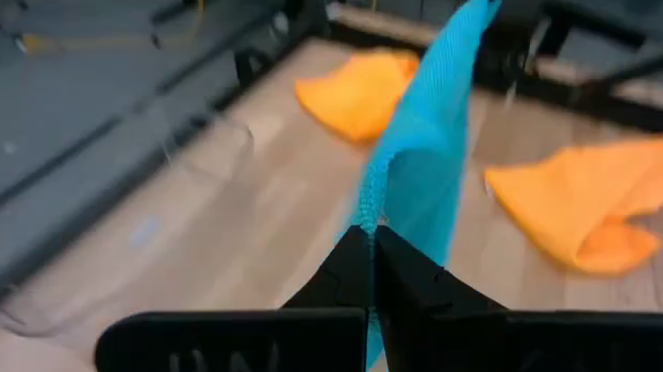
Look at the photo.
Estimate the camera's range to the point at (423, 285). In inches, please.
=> 2.7 inches.
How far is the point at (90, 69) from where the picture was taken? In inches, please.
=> 81.1 inches.
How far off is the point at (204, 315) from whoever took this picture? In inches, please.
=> 1.5 inches.
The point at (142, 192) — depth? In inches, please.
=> 17.7 inches.
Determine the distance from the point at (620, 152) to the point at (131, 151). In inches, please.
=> 28.4 inches.
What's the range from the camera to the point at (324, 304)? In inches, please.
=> 2.4 inches.
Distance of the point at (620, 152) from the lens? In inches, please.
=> 20.1 inches.
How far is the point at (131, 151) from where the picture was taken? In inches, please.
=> 19.2 inches.
